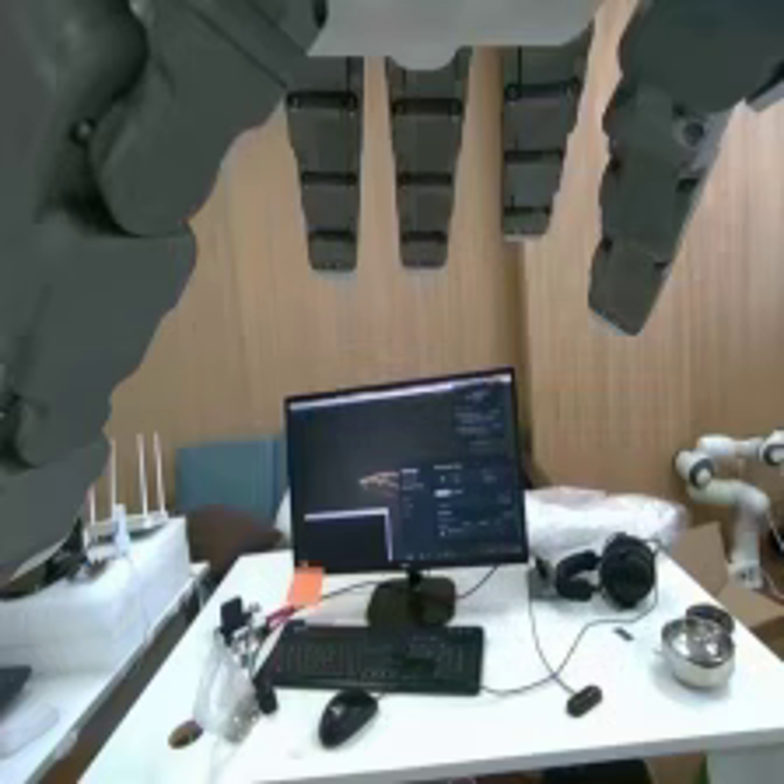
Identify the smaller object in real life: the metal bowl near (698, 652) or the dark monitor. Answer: The metal bowl
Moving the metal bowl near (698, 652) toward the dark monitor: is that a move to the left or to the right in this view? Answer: Left
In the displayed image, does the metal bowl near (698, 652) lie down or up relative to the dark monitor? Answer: Down
